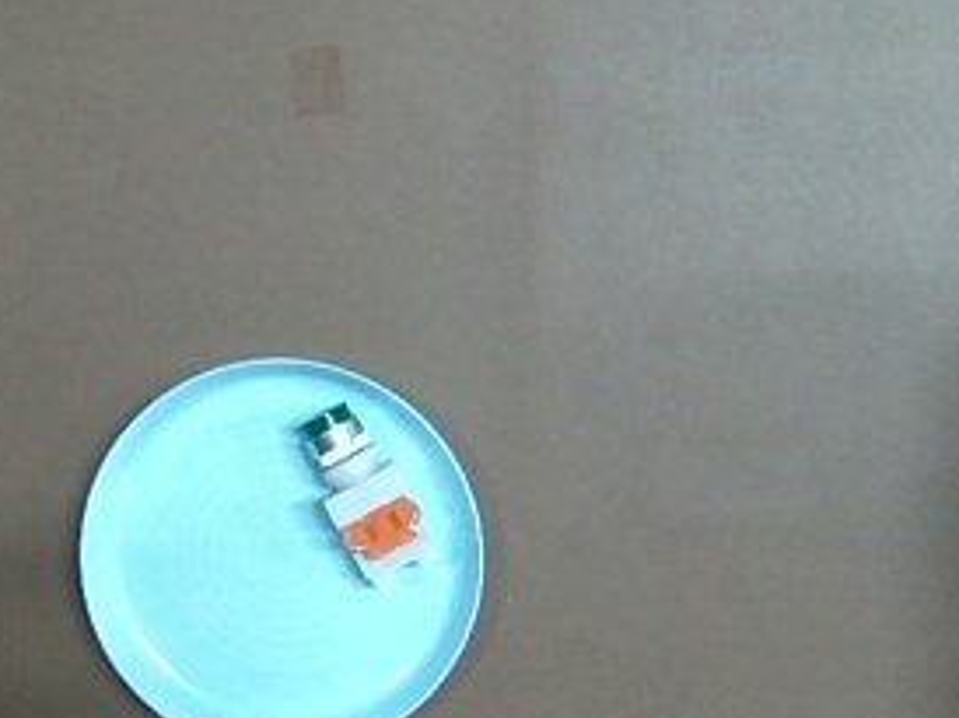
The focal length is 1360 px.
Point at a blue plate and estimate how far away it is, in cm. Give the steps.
Pixel: (211, 632)
Edge pixels: (78, 558), (484, 558)
Apparent span = 484 - 78 = 406 px
Actual span: about 18.6 cm
Depth = focal length * actual span / apparent span = 1360 * 18.6 / 406 = 62.3 cm
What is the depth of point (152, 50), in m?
0.603
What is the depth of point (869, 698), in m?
0.622
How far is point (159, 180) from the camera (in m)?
0.610
